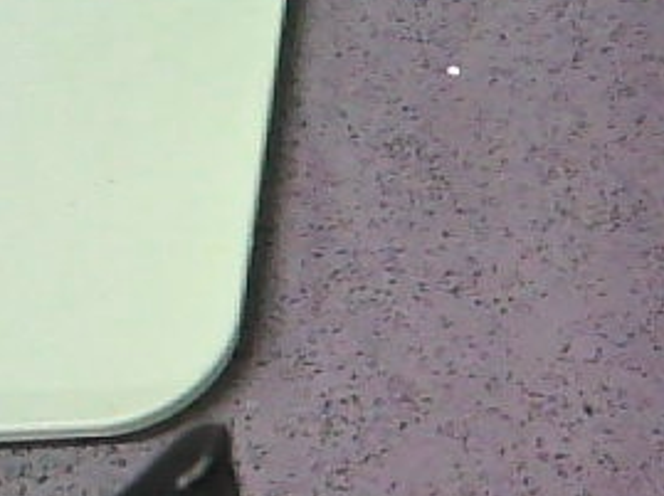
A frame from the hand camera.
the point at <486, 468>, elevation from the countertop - 0.0 cm
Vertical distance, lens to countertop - 29.7 cm
